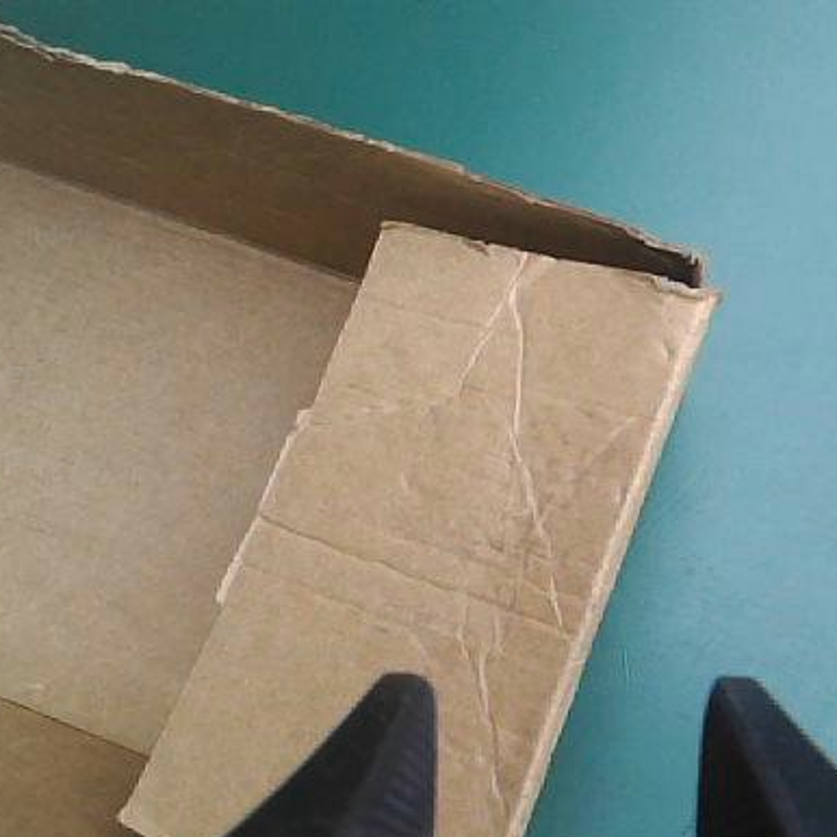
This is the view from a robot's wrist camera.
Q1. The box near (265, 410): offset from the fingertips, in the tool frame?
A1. The gripper should go 0.104 metres left, 0.041 metres down and 0.257 metres forward.

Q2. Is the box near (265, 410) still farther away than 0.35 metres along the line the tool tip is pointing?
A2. no

